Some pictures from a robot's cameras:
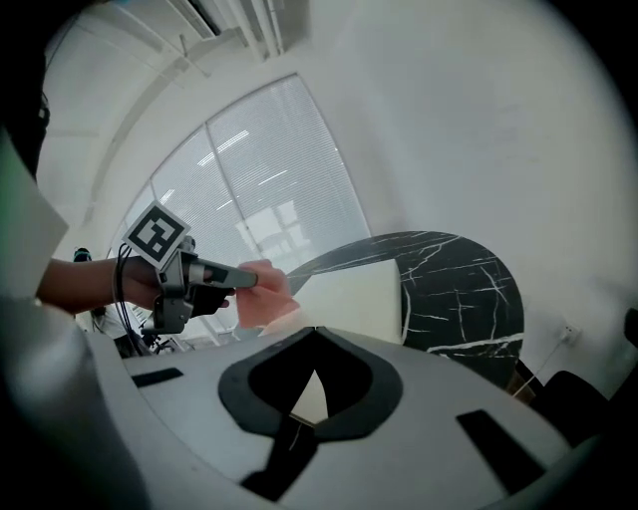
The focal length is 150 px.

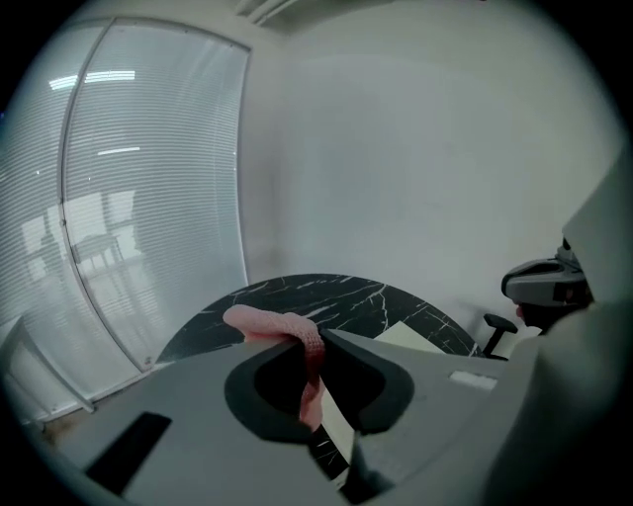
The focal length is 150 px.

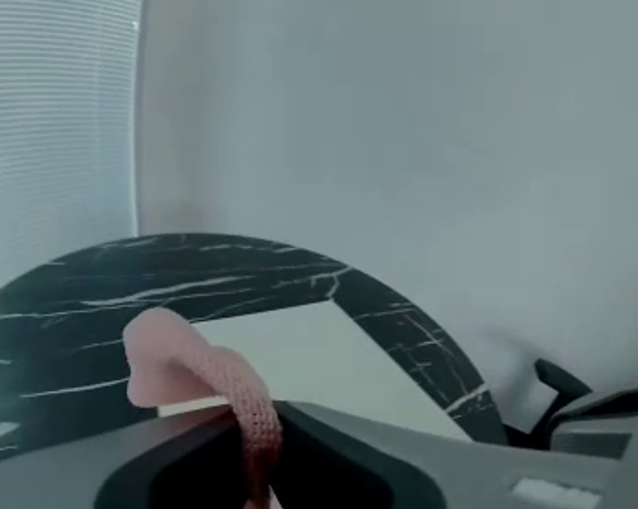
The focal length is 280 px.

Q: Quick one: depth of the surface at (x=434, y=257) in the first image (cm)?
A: 34.9 centimetres
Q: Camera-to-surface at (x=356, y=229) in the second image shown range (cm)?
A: 83.2 centimetres
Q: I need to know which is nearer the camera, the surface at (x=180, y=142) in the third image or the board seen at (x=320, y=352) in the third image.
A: The board seen at (x=320, y=352) in the third image
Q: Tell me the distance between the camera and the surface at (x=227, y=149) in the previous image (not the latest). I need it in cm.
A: 79.7 centimetres
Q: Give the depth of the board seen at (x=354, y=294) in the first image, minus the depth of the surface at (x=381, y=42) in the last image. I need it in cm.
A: -44.2 centimetres
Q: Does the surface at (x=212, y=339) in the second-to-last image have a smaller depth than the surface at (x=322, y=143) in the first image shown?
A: Yes
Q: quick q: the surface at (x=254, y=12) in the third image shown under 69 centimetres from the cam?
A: No
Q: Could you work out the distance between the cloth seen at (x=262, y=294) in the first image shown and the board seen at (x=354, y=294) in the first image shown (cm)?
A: 16.5 centimetres
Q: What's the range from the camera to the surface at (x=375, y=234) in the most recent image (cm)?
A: 86.3 centimetres
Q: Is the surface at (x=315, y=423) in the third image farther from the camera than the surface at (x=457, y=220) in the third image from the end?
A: No
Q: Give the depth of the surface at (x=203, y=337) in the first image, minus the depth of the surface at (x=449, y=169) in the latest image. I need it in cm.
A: 99.1 centimetres
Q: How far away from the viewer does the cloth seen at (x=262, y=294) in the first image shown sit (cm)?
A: 24.7 centimetres
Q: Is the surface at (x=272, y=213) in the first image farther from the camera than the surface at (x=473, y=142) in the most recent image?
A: Yes
